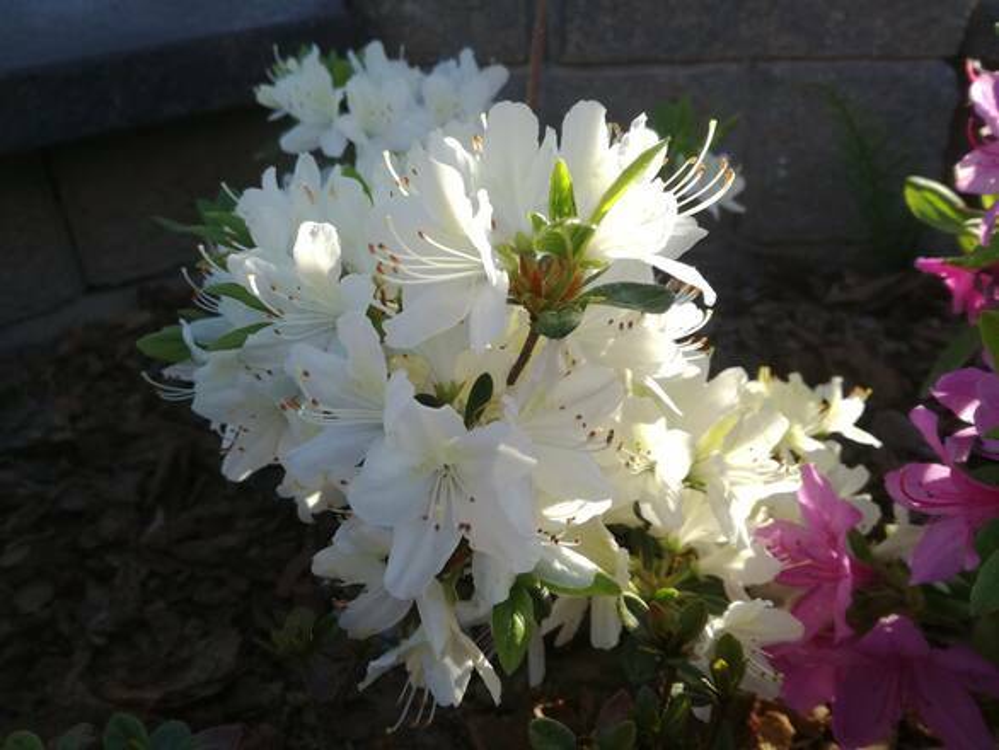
Determine whether the white flower cluster near (x=496, y=372) is wider than 50 cm. True or false? Answer: False.
Let me know the length of the green leaf near (x=633, y=297). No need to be exact. Answer: 3 cm.
If you measured the pink azalea flower near (x=819, y=556) with a tape, what would you get along its longest side? No need to be exact. Answer: 7 cm.
Any idea how wide the white azalea flower near (x=445, y=493) is? No need to be exact. Answer: 6 cm.
Please identify which of the pink azalea flower near (x=819, y=556) and the green leaf near (x=633, y=297) is nearest the camera. Answer: The green leaf.
